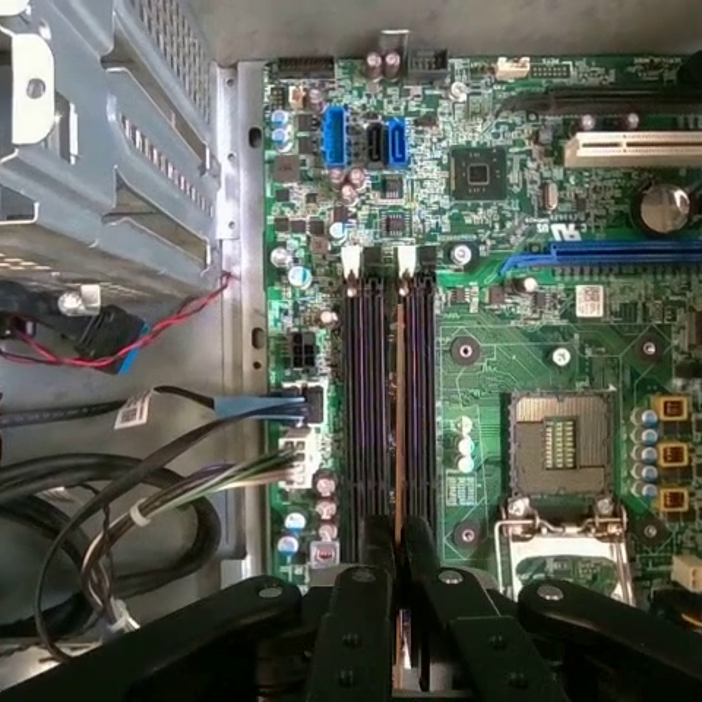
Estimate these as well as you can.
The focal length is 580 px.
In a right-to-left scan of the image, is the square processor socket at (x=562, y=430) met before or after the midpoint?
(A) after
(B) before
(B)
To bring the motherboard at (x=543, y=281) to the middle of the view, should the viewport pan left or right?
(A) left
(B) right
(B)
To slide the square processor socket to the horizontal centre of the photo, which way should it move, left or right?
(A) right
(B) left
(B)
